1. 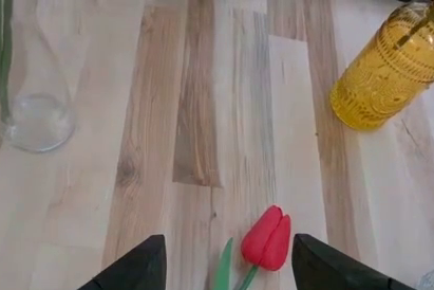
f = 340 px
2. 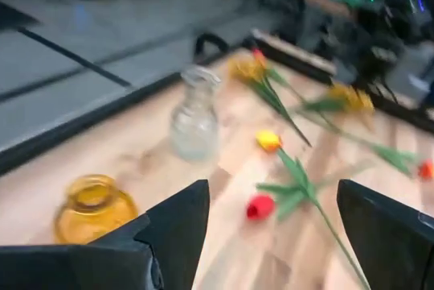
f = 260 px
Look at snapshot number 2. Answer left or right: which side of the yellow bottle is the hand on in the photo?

Right.

